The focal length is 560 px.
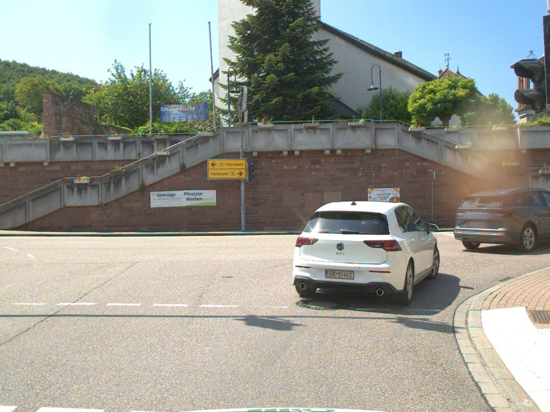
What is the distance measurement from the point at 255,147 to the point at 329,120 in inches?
295

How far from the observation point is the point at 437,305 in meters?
8.15

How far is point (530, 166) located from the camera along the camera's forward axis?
32.8m

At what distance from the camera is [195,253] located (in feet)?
49.4

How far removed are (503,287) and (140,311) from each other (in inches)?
220

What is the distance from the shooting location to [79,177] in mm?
28971

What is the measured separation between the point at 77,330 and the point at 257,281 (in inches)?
164

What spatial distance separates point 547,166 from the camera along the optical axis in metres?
32.8

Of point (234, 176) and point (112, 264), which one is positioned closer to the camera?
point (112, 264)

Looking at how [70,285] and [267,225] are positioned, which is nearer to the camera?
[70,285]

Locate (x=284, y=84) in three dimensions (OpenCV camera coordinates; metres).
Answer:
(0.63, -7.43, 35.54)

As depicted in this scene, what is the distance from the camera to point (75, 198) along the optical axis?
2909cm

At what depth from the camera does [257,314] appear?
7.31 m

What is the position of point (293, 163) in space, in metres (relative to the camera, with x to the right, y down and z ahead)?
(1.00, -2.15, 29.63)

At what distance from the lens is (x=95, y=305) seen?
7.78 meters

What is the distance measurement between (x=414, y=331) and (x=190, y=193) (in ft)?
76.9

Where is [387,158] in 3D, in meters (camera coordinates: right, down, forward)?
(6.04, -2.44, 29.79)

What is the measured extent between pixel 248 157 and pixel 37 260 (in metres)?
16.1

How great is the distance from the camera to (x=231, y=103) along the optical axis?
36341 millimetres

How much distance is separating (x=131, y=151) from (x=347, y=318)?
2662 cm

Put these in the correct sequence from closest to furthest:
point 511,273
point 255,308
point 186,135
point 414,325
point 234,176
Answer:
1. point 414,325
2. point 255,308
3. point 511,273
4. point 234,176
5. point 186,135

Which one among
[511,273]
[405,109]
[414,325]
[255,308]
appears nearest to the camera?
[414,325]

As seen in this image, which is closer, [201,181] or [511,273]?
[511,273]
